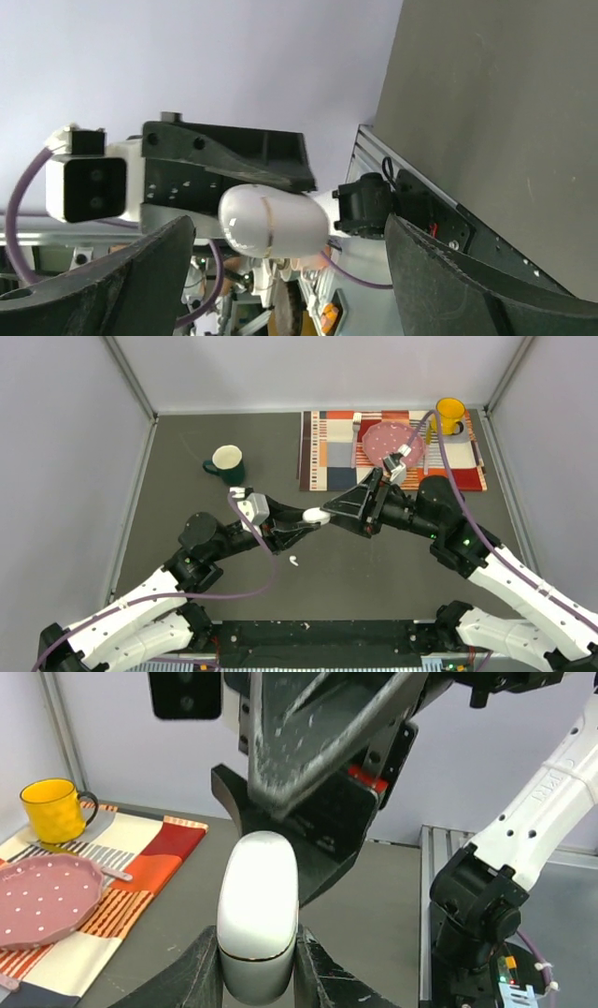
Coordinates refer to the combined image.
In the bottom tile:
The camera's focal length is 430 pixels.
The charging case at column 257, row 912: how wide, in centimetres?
2.3 centimetres.
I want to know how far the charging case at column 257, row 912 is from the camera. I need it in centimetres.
11.3 centimetres.
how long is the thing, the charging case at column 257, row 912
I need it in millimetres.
52 millimetres.
